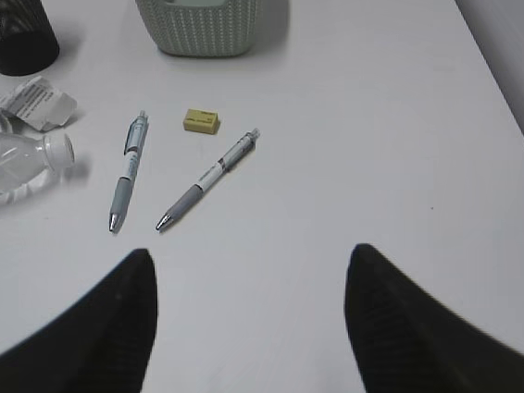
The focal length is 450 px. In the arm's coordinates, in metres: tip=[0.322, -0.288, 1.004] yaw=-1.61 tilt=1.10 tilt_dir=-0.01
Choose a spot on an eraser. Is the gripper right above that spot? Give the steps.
Eraser: at (203, 121)
Going straight down, the gripper lands: below the picture
Offset right in the picture ≈ -0.055 m
Offset up in the picture ≈ 0.284 m
Picture right, in the arm's axes = (cos(yaw), sin(yaw)) = (cos(-1.61), sin(-1.61)) = (-0.039, -0.999)
Picture up, in the arm's axes = (-sin(yaw), cos(yaw)) = (0.999, -0.039)
Move = offset right × picture right + offset up × picture up = -0.055 × (-0.039, -0.999) + 0.284 × (0.999, -0.039) = (0.286, 0.044) m
Goal = tip + move = (0.322, -0.288) + (0.286, 0.044) = (0.608, -0.244) m
Length of the move = √(0.286² + 0.044²) = 0.289 m
Lined up (within 0.02 m)? 0.289 ≥ 0.02, so no
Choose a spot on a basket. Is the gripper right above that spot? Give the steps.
Basket: at (193, 18)
Going straight down, the gripper lands: below the picture
Offset right in the picture ≈ -0.065 m
Offset up in the picture ≈ 0.391 m
Picture right, in the arm's axes = (cos(yaw), sin(yaw)) = (cos(-1.61), sin(-1.61)) = (-0.039, -0.999)
Picture up, in the arm's axes = (-sin(yaw), cos(yaw)) = (0.999, -0.039)
Move = offset right × picture right + offset up × picture up = -0.065 × (-0.039, -0.999) + 0.391 × (0.999, -0.039) = (0.393, 0.050) m
Goal = tip + move = (0.322, -0.288) + (0.393, 0.050) = (0.715, -0.238) m
Length of the move = √(0.393² + 0.050²) = 0.396 m
Lined up (within 0.02 m)? 0.396 ≥ 0.02, so no
